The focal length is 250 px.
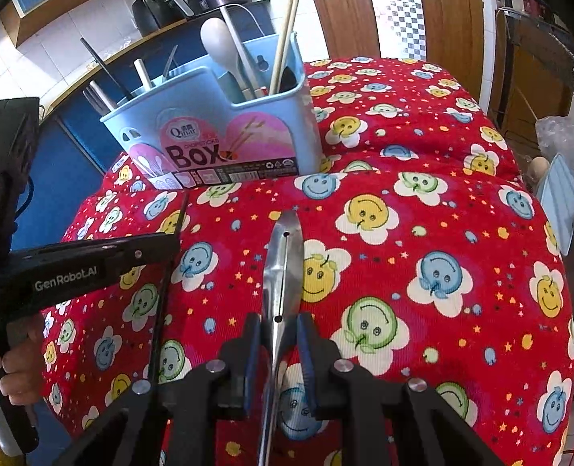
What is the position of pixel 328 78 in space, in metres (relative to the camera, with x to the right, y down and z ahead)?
(0.062, -0.227, 0.304)

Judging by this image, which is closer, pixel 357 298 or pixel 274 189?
pixel 357 298

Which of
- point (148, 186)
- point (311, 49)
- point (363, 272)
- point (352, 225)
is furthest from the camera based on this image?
point (311, 49)

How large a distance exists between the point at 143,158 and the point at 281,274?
0.603 feet

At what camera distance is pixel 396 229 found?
0.141 m

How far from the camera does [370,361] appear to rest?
10.0 centimetres

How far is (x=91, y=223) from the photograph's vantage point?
0.261 m

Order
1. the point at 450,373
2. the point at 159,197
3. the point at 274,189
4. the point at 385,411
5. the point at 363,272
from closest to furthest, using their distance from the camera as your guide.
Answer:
the point at 385,411 → the point at 450,373 → the point at 363,272 → the point at 274,189 → the point at 159,197

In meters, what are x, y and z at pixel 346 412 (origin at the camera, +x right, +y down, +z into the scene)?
(0.019, 0.054, 0.059)

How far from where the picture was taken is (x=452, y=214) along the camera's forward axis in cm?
13.5

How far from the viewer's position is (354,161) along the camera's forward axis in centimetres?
21.2

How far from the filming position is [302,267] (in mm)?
138

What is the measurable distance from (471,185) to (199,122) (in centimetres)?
20.7

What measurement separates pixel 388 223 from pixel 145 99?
19.5 cm

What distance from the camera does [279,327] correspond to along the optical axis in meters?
0.115

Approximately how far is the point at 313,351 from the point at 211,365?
0.039 m

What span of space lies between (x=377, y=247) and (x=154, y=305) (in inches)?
6.15

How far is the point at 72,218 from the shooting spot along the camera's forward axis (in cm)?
54.2

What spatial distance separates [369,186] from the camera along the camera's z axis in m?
0.163

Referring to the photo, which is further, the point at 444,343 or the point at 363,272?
the point at 363,272

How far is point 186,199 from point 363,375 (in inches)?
8.08

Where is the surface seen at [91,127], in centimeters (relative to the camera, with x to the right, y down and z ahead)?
(-58.2, -34.4, 52.2)

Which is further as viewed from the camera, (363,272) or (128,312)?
(128,312)
